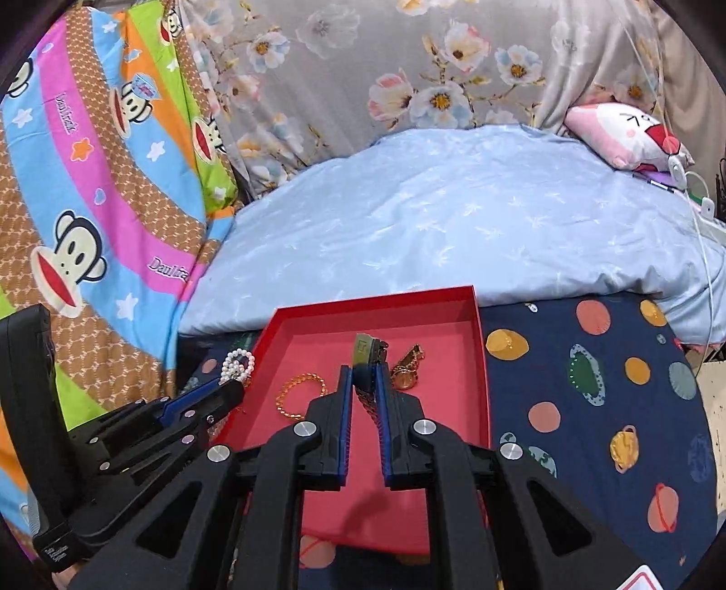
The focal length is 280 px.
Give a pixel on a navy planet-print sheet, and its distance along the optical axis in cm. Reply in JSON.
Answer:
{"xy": [590, 386], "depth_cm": 18.9}

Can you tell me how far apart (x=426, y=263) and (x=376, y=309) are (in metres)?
0.097

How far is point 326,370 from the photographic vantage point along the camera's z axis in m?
0.309

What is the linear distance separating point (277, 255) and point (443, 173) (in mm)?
436

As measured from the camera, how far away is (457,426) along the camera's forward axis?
0.215 meters

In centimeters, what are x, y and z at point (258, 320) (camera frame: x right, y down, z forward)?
(-15.0, 2.0, 37.6)

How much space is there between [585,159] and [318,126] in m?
0.901

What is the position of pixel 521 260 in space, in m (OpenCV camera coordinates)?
(0.191, -0.055, 0.302)

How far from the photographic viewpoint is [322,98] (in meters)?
0.784

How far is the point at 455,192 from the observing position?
0.509 m

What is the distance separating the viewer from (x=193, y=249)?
0.569 meters

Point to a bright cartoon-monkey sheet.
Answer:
(105, 182)

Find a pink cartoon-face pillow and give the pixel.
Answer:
[631,134]

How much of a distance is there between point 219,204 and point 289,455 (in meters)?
0.968

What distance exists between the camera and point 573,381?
20.1cm

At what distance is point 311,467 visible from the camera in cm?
6.4

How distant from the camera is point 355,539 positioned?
162 mm

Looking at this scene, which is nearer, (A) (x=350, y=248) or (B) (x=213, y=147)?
(A) (x=350, y=248)

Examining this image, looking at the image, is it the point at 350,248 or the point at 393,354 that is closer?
the point at 393,354

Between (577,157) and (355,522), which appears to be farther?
(577,157)
